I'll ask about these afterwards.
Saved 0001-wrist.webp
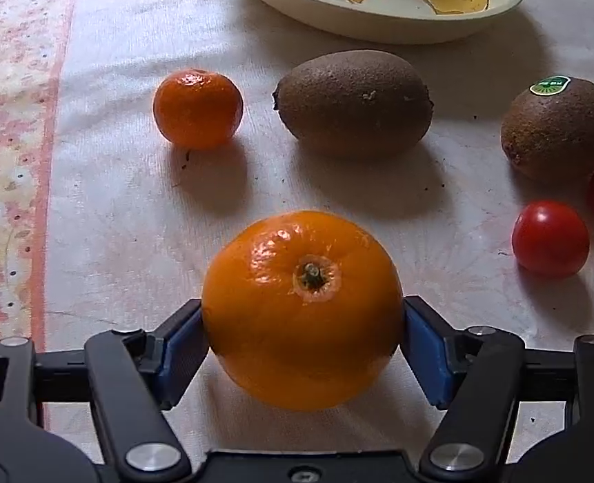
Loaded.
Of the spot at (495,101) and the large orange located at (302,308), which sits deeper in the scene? the spot at (495,101)
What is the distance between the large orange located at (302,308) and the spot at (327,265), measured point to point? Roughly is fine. 13 millimeters
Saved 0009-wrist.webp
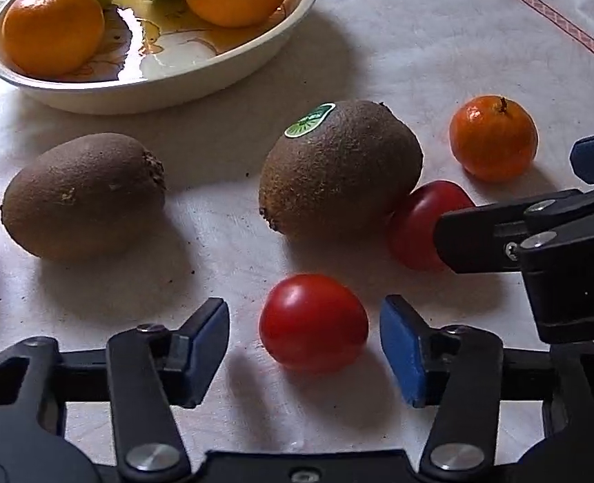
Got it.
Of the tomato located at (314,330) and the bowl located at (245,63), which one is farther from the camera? the bowl
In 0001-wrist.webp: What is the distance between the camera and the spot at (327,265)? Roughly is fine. 131 millimeters
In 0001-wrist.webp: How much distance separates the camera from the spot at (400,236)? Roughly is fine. 203 millimeters
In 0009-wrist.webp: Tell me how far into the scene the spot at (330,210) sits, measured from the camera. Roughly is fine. 176 millimeters
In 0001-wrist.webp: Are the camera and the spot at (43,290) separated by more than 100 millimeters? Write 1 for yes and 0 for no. 1
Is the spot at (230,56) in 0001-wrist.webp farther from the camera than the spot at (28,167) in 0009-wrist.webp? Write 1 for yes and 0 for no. 1
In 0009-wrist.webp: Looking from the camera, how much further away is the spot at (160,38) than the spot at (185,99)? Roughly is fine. 44 millimeters
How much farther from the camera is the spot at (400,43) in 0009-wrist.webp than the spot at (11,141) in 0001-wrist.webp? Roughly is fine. 68 millimeters
